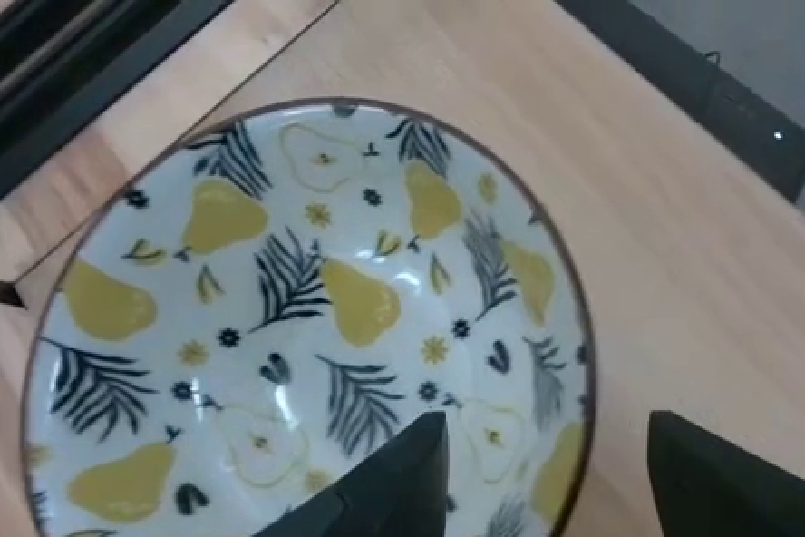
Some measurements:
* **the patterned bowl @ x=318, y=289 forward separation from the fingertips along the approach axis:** 0.060 meters
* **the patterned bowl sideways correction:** left: 0.059 meters
